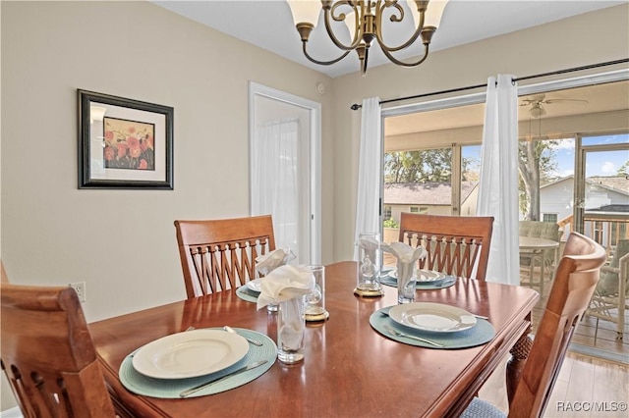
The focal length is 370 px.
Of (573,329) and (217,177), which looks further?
(217,177)

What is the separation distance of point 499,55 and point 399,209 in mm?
1552

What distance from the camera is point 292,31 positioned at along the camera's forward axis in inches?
110

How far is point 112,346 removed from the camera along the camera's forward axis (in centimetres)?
94

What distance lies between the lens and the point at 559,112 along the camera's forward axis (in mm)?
2709

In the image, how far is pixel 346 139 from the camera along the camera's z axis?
150 inches

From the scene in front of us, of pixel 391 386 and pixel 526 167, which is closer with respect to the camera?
pixel 391 386

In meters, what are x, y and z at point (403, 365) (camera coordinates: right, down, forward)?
(0.21, 0.36, 0.85)

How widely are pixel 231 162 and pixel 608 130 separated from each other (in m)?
2.72

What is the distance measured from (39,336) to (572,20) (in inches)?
131

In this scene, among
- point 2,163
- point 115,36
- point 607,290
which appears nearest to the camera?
point 2,163

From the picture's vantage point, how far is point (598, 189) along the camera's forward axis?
258 centimetres

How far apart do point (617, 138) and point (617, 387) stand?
1.59 m

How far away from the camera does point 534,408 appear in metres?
0.70

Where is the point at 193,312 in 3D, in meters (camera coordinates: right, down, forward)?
(-0.40, 0.34, 1.21)

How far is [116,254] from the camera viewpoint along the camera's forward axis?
7.33ft

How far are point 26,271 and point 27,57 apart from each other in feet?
3.58

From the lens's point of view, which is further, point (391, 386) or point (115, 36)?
point (115, 36)

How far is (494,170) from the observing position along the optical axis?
2801mm

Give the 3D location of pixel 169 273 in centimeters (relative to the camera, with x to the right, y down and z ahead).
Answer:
(-100, 45, 254)

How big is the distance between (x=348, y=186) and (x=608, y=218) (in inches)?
84.1

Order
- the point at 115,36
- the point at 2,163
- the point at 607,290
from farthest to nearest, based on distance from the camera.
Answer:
1. the point at 607,290
2. the point at 115,36
3. the point at 2,163

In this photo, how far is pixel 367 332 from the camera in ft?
3.46
